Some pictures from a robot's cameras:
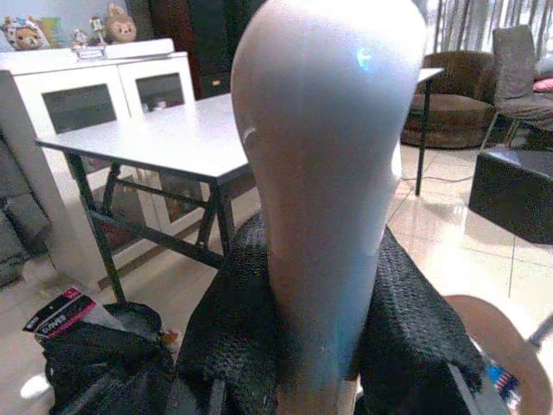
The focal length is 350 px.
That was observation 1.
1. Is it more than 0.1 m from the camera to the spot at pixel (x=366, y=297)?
no
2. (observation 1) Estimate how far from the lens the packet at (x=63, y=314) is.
0.784 m or so.
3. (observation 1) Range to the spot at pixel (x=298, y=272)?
Around 0.061 m.
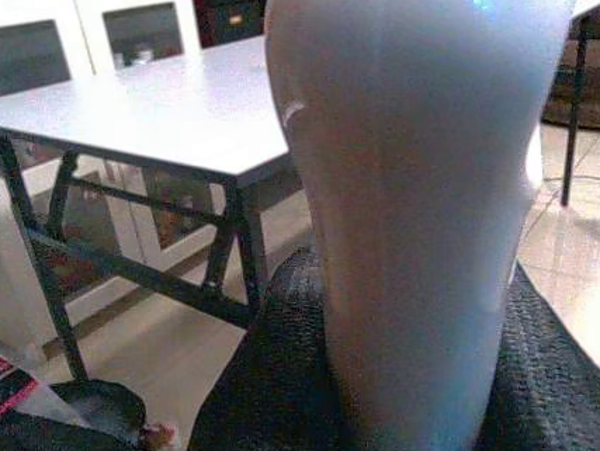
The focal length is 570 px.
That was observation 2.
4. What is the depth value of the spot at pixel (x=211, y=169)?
Roughly 0.552 m.
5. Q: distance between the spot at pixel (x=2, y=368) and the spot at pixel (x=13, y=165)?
Roughly 0.329 m in a straight line.
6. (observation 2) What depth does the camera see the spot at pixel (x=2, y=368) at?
Looks like 0.804 m.
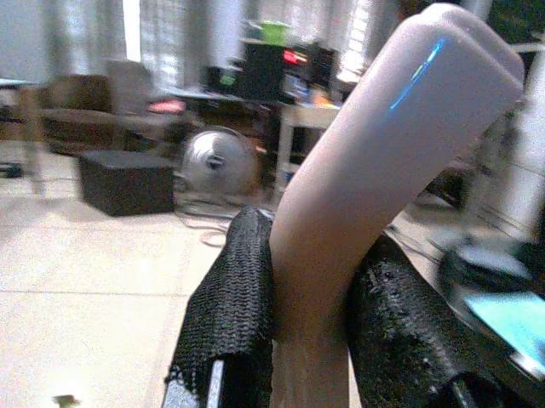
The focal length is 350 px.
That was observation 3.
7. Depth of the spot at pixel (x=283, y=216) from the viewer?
0.073 m.
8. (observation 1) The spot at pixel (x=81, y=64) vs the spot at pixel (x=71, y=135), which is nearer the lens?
The nearer one is the spot at pixel (x=71, y=135).
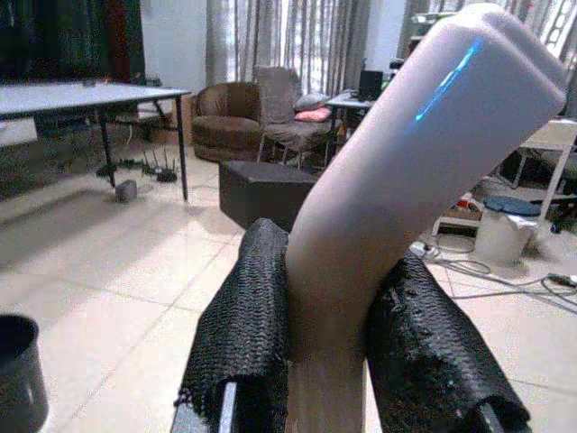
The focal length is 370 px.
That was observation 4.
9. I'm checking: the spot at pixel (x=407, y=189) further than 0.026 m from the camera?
yes
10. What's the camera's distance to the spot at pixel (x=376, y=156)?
About 0.065 m from the camera.
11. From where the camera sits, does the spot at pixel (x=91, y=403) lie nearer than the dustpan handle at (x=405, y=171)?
no
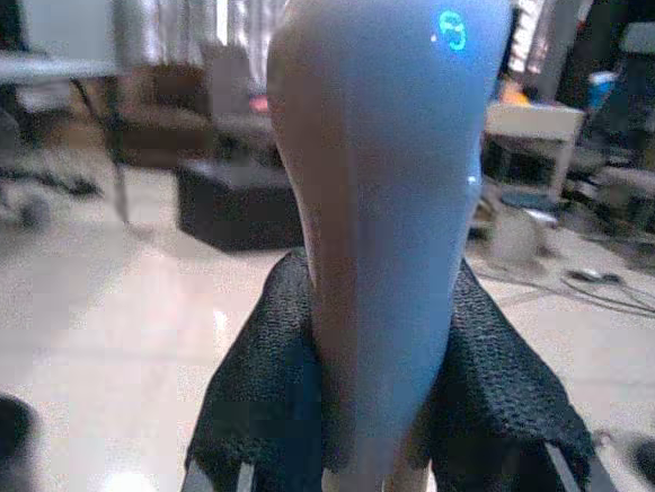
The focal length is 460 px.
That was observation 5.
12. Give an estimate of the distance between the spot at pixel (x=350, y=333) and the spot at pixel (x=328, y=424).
Looks like 0.017 m.
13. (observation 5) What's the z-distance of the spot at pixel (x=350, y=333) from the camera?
It's roughly 0.060 m from the lens.
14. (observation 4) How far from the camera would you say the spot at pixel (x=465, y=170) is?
0.065 m or so.
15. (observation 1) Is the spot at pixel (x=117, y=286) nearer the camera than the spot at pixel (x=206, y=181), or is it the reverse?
I'd say the spot at pixel (x=206, y=181).
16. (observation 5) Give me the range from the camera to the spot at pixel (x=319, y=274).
Looks like 0.060 m.
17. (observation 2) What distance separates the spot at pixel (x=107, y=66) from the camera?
1.362 m.
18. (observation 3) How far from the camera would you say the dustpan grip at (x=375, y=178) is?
Around 0.065 m.
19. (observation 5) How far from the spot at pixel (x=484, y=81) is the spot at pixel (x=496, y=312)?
About 0.033 m, straight-line.
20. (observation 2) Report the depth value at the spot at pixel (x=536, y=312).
Somewhere near 0.071 m.
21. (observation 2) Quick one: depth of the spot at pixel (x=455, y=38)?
The depth is 0.060 m.
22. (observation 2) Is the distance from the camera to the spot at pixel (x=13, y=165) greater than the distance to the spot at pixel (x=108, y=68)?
no
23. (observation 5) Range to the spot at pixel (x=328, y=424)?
Close to 0.068 m.
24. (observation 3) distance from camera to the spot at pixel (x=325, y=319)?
It's about 0.075 m away.
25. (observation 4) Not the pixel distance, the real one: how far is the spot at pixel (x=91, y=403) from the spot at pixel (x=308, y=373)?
Around 1.085 m, point to point.
